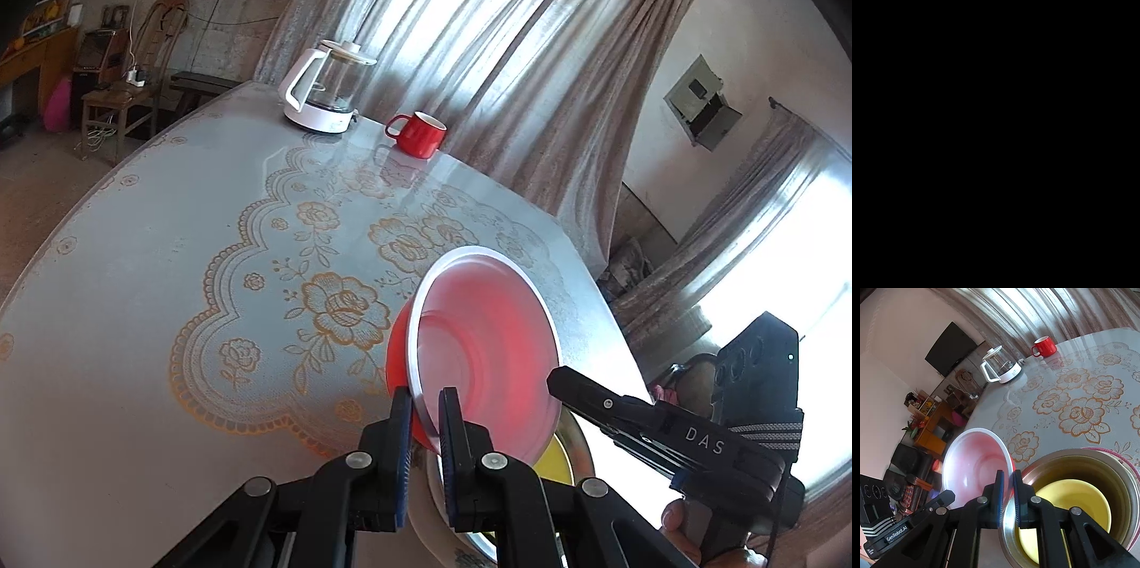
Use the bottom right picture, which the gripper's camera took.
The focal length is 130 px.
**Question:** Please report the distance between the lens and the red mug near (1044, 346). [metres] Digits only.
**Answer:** 0.501

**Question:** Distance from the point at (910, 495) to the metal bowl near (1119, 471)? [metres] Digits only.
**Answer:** 2.670

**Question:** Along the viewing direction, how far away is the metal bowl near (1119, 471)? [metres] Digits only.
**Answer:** 0.095

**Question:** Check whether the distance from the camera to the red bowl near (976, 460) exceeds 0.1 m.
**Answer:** Yes.

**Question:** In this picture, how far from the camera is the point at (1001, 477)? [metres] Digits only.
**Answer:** 0.107

